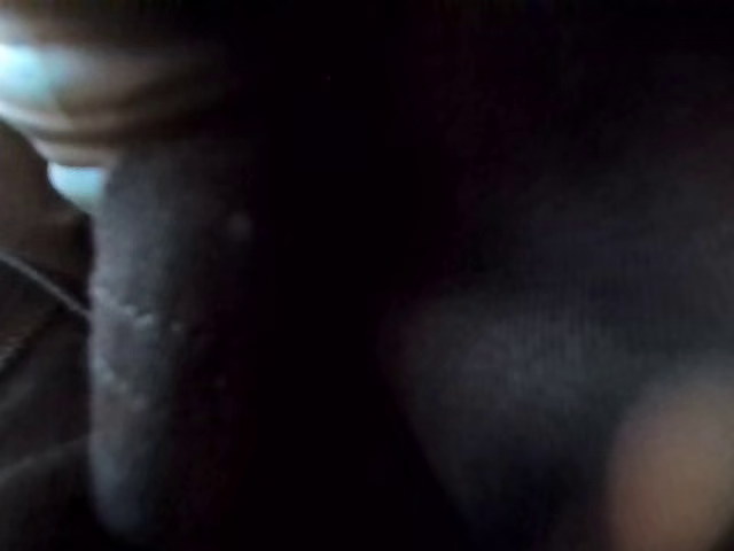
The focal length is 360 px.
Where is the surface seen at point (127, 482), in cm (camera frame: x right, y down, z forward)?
(-4.6, 3.9, 7.5)

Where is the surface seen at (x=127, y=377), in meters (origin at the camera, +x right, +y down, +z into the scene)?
(-0.046, 0.017, 0.076)

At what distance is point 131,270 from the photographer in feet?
0.245

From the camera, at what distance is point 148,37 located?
63 millimetres

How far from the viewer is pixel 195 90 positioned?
71mm

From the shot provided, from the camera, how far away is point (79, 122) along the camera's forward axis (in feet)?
0.234

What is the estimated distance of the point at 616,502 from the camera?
87mm

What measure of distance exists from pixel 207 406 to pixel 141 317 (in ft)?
0.077

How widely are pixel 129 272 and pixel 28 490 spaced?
0.052 meters

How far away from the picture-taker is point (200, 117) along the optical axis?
0.074 metres

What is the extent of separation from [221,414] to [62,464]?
0.037m

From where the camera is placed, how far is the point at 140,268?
0.244ft

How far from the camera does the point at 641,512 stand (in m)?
0.081

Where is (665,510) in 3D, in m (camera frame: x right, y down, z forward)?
(0.073, 0.050, 0.082)

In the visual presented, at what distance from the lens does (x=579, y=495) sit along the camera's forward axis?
87 mm

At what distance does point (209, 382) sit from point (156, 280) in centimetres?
2.4
